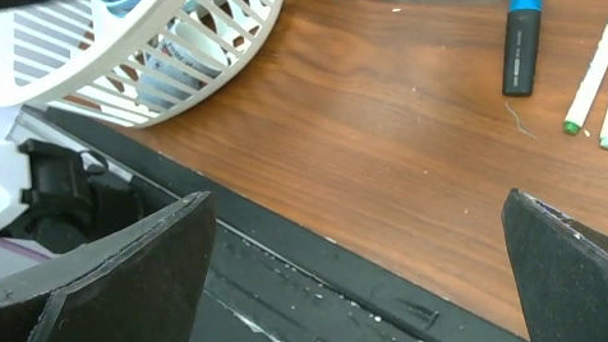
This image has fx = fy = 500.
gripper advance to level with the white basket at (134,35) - 25 cm
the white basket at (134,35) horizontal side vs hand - Left
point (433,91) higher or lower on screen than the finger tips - Higher
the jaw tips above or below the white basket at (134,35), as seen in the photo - Below
